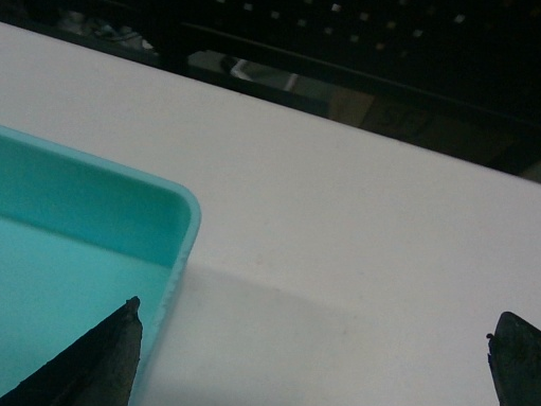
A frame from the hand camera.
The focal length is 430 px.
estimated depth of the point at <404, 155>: 31 centimetres
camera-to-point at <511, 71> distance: 58 centimetres
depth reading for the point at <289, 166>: 30 centimetres
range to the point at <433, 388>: 24 centimetres
